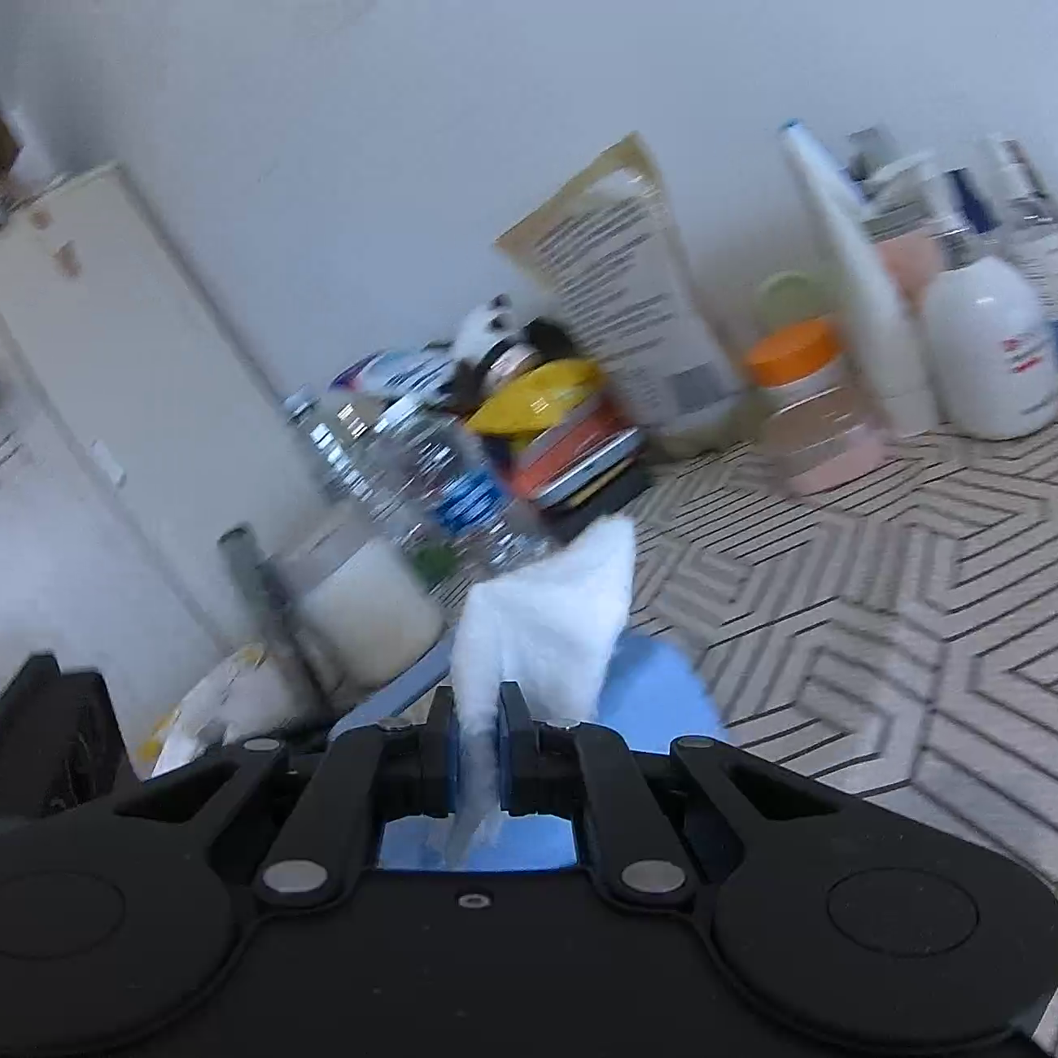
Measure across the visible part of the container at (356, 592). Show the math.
True size ≈ 7.8 cm
Edge pixels: (317, 631), (404, 562)
Size in the image = √((404 - 317)² + (631 - 562)²) = 111 px
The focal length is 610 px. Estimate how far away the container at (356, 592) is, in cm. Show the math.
Depth = focal length × true size / size in the image = 610 × 7.8 / 111 = 42.9 cm
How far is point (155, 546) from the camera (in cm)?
94.6
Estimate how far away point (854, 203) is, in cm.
22.5
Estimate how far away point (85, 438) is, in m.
0.87
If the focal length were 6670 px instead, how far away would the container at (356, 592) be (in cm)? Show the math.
Depth = focal length × true size / size in the image = 6670 × 7.8 / 111 = 468.7 cm
